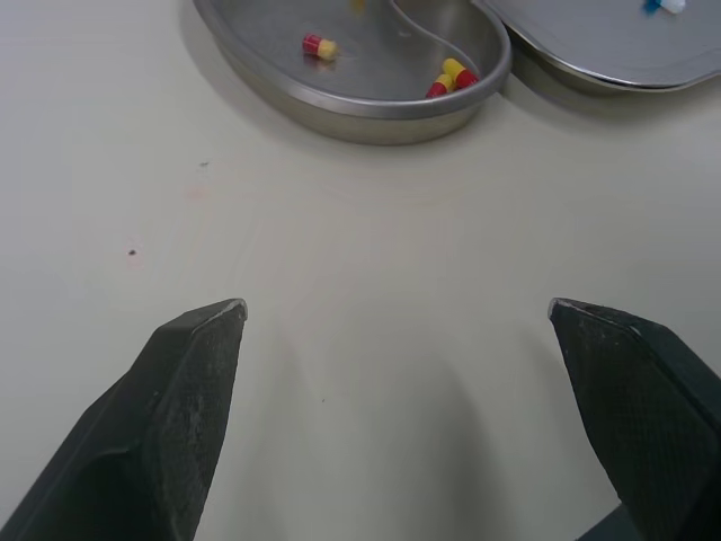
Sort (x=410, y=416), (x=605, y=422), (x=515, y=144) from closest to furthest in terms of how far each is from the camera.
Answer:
(x=605, y=422) → (x=410, y=416) → (x=515, y=144)

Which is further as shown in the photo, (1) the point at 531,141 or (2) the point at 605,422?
(1) the point at 531,141

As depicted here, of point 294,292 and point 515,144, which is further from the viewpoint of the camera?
point 515,144

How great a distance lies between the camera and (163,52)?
0.195 m

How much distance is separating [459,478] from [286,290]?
7.5 cm

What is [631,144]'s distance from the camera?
0.633 feet

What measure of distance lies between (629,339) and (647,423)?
1.3 centimetres

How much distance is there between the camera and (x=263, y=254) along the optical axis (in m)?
0.150

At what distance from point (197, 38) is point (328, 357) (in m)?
0.164

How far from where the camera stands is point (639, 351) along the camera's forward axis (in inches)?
2.82

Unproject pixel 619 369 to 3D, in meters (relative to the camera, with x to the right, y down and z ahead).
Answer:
(0.045, 0.017, 0.077)

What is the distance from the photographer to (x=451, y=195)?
170mm

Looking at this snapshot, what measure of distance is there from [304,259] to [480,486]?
0.282ft

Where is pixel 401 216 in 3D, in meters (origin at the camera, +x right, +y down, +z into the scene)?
(0.015, -0.020, 0.163)

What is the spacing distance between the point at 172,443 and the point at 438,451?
8.1 cm

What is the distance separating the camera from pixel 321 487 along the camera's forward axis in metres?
0.116

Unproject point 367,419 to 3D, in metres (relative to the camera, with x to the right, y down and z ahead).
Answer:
(0.002, 0.042, 0.126)

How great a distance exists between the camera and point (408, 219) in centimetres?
16.3

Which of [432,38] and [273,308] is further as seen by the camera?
[432,38]

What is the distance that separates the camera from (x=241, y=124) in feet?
0.586

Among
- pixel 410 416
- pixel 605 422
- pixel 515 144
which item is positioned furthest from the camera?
pixel 515 144

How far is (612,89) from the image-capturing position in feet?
0.695

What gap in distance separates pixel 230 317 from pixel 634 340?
7.5 centimetres
